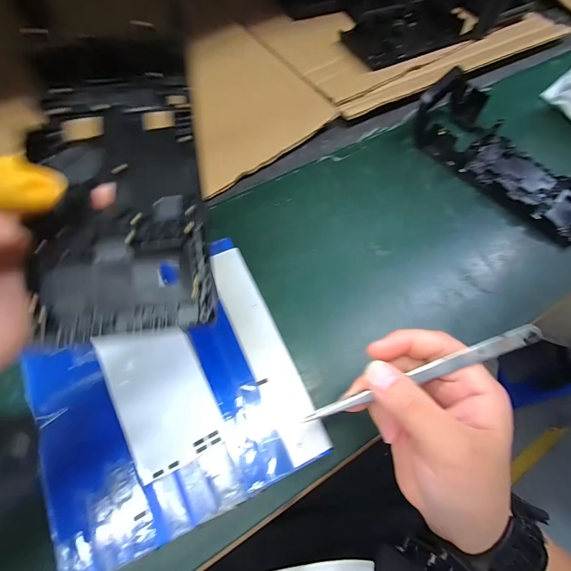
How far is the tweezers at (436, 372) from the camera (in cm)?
16.6
